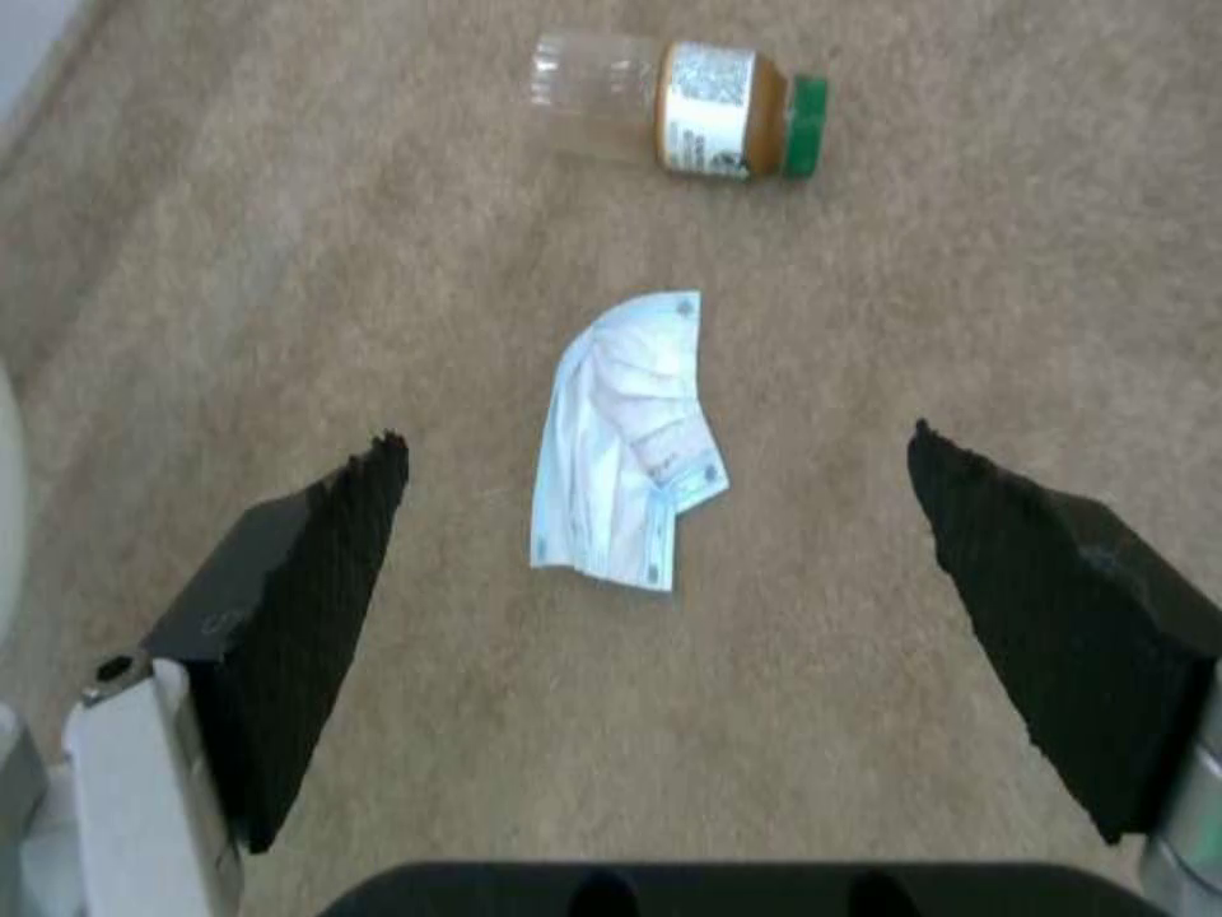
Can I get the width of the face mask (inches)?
About 3.6 in

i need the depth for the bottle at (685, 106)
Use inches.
About 12.4 in

